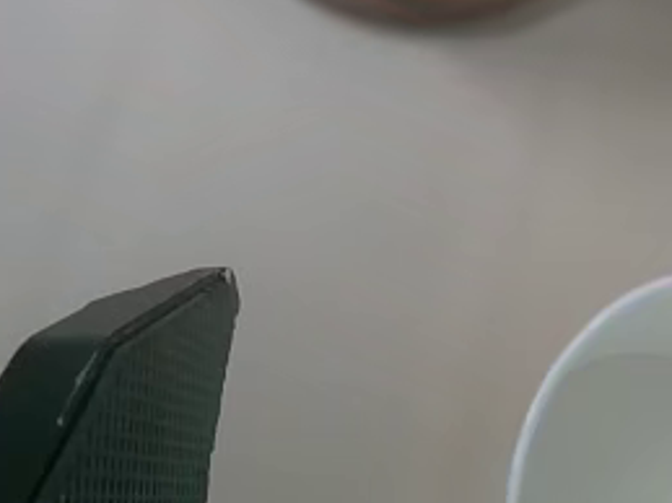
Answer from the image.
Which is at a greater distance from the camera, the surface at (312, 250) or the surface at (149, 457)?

surface at (312, 250)

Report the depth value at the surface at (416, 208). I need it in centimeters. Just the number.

23.2

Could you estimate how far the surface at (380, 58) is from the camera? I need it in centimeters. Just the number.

23.6

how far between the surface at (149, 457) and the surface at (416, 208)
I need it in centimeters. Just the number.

15.4

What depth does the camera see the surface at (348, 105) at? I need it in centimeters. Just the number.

23.6

